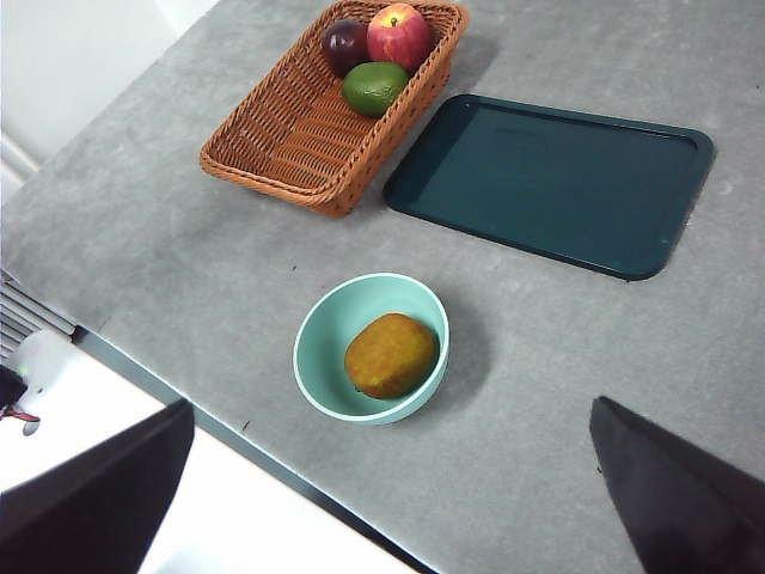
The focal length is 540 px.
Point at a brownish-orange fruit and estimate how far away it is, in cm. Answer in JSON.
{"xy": [390, 354], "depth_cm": 39.5}
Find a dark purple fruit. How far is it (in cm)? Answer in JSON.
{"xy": [347, 44], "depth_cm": 59.1}
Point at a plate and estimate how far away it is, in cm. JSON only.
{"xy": [551, 181], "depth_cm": 49.1}
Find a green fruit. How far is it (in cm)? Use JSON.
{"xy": [374, 85], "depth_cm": 55.5}
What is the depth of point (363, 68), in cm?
56.9
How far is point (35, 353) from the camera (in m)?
0.562
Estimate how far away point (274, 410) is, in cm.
44.9
